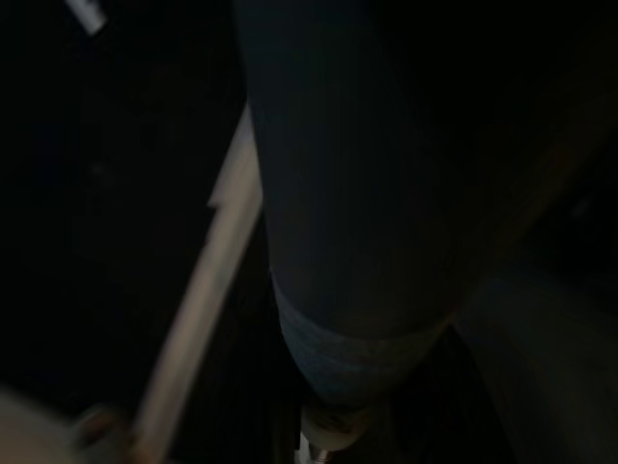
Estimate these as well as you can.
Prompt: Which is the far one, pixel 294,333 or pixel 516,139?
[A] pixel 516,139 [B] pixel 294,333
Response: B

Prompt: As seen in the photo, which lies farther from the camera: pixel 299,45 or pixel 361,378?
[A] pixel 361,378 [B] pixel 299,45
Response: A

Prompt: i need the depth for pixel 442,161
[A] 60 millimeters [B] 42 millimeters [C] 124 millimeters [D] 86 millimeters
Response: B

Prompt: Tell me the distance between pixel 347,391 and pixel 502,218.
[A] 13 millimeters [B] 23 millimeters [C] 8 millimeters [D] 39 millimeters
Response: D

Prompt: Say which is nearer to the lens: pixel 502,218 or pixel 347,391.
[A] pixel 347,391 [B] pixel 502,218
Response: B

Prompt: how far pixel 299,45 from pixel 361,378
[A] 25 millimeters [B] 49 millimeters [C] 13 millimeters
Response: B

